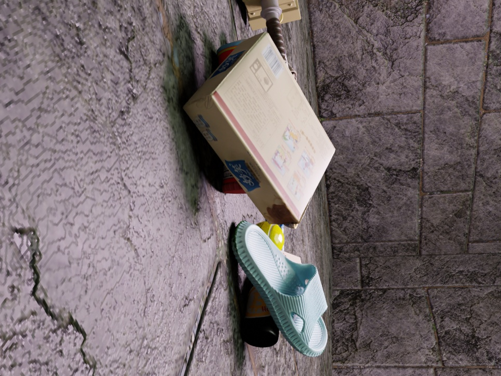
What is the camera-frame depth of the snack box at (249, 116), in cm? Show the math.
Opposite edges: (216, 68), (312, 197)
True size parallel to the image plane ≈ 21.4 cm
Apparent size = sqrt((312 - 216)^2 + (197 - 68)^2) = 161 px
Focal length ≈ 480 px
Depth = focal length * true size / apparent size = 480 * 21.4 / 161 = 63.8 cm
